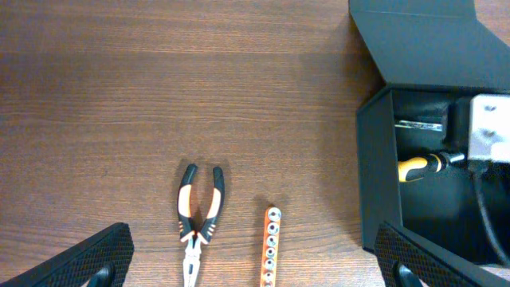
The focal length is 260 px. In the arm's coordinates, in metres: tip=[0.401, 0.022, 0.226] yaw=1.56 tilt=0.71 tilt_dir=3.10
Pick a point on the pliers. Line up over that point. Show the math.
Pliers: at (197, 237)
Where the gripper would land: (249, 217)
Gap right in the picture: about -0.061 m
Gap up in the picture: about -0.024 m
Picture right, in the arm's axes = (cos(yaw), sin(yaw)) = (cos(1.56), sin(1.56)) = (0.011, 1.000)
Picture up, in the arm's axes = (-sin(yaw), cos(yaw)) = (-1.000, 0.011)
Move = gap right * picture right + gap up * picture up = -0.061 * (0.011, 1.000) + (-0.024) * (-1.000, 0.011) = (0.023, -0.061) m
Goal = tip + move = (0.401, 0.022) + (0.023, -0.061) = (0.424, -0.039) m
Distance to move = sqrt(0.023^2 + (-0.061)^2) = 0.065 m
Lined up already (within 0.02 m)? 0.065 >= 0.02, so no
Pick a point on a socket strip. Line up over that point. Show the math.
Socket strip: at (272, 226)
Where the gripper would land: (249, 217)
Gap right in the picture: about 0.027 m
Gap up in the picture: about -0.010 m
Picture right, in the arm's axes = (cos(yaw), sin(yaw)) = (cos(1.56), sin(1.56)) = (0.011, 1.000)
Picture up, in the arm's axes = (-sin(yaw), cos(yaw)) = (-1.000, 0.011)
Move = gap right * picture right + gap up * picture up = 0.027 * (0.011, 1.000) + (-0.010) * (-1.000, 0.011) = (0.010, 0.027) m
Goal = tip + move = (0.401, 0.022) + (0.010, 0.027) = (0.411, 0.049) m
Distance to move = sqrt(0.010^2 + 0.027^2) = 0.029 m
Lined up already (within 0.02 m)? 0.029 >= 0.02, so no
